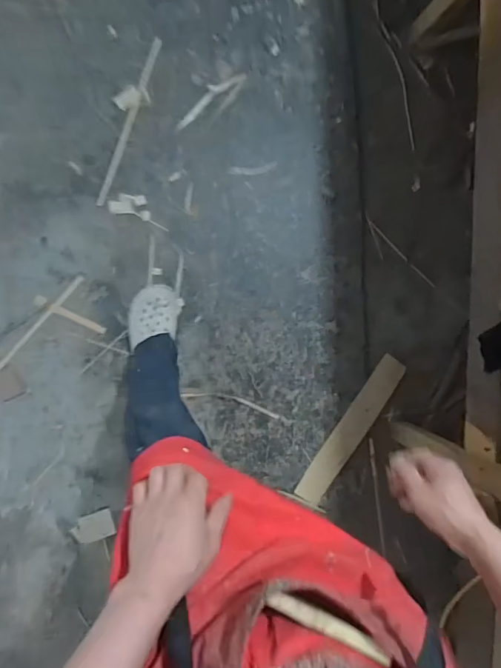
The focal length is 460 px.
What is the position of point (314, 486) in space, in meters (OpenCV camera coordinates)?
(0.169, 0.402, 1.211)

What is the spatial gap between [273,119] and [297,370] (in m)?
0.63

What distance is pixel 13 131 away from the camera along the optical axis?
103.8 cm

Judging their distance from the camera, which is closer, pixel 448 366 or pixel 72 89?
pixel 72 89

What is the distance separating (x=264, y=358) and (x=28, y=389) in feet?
1.86

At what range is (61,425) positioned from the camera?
1.09 m

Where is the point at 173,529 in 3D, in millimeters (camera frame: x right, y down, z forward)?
(-82, 209, 490)

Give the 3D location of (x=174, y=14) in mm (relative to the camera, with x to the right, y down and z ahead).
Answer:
(-180, -759, 1093)

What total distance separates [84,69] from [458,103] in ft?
3.11

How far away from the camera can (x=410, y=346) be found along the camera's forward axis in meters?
1.25

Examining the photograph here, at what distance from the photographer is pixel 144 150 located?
1.10m

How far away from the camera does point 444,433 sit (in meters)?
1.22

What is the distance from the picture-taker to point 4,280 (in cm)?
104.8

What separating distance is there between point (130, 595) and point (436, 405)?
1006 mm

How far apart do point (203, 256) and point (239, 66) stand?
1.555 ft

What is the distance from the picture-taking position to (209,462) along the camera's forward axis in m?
0.63

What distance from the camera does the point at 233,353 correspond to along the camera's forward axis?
1.15 m

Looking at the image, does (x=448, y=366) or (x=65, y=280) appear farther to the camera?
(x=448, y=366)

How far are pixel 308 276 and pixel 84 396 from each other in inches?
24.71

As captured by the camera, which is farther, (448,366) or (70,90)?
(448,366)

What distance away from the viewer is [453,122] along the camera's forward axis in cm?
123.2
